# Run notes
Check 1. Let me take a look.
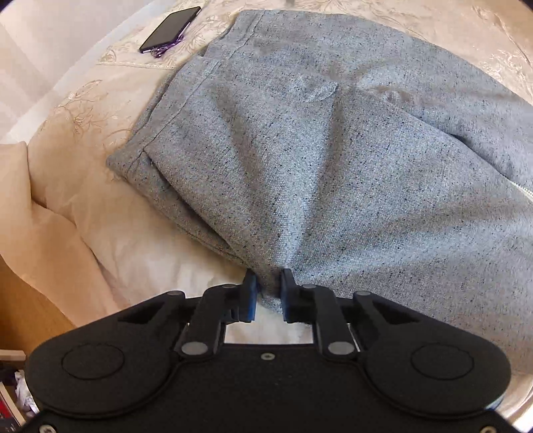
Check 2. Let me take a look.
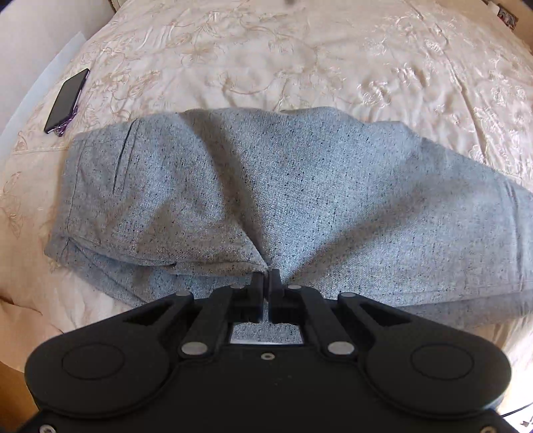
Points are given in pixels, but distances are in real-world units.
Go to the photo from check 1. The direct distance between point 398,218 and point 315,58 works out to 21 centimeters.
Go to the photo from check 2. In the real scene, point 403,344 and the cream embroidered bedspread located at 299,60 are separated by 37 centimeters, point to point.
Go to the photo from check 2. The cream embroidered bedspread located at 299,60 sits 31 centimeters from the camera.
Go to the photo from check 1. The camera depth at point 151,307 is 8 centimeters.
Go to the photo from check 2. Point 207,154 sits 20 centimeters from the camera.
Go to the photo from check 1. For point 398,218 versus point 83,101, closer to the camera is point 398,218.
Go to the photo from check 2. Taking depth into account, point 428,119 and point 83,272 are 48 centimeters apart.
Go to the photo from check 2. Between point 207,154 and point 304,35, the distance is 31 centimeters.
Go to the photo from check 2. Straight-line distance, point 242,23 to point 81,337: 49 centimeters.
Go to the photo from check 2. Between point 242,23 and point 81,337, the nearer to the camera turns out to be point 81,337.
